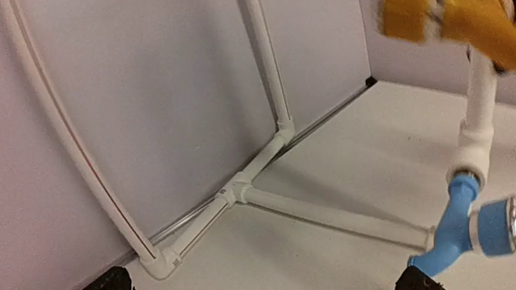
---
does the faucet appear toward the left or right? right
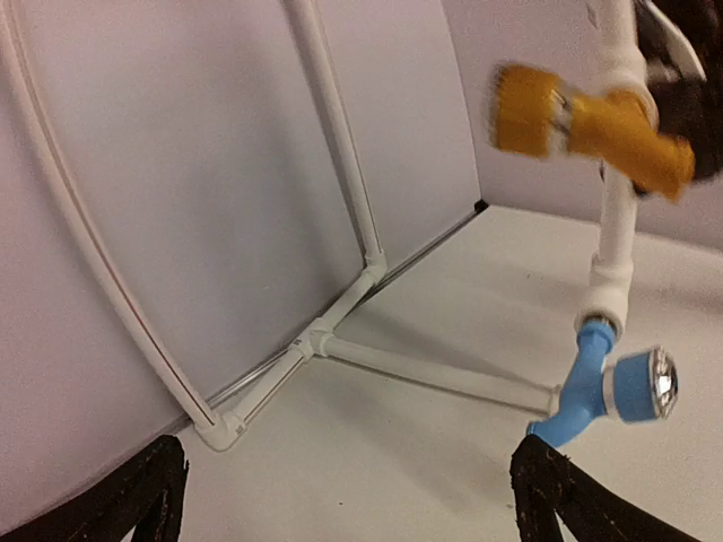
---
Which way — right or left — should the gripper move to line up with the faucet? right
